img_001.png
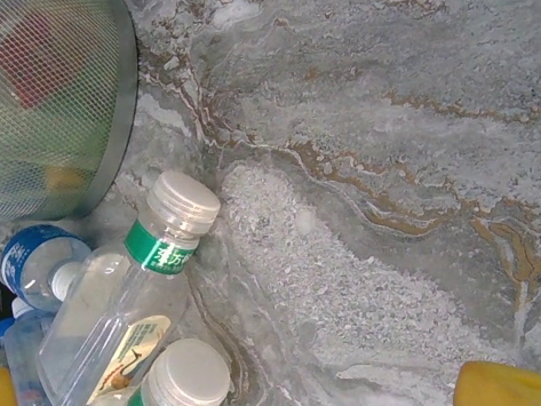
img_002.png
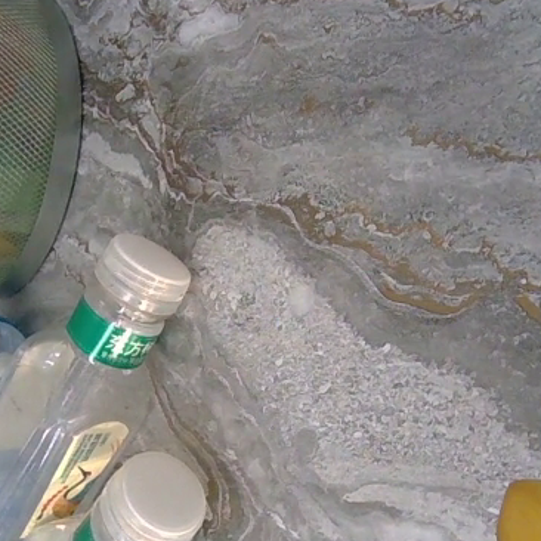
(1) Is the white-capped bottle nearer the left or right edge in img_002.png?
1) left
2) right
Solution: 1)
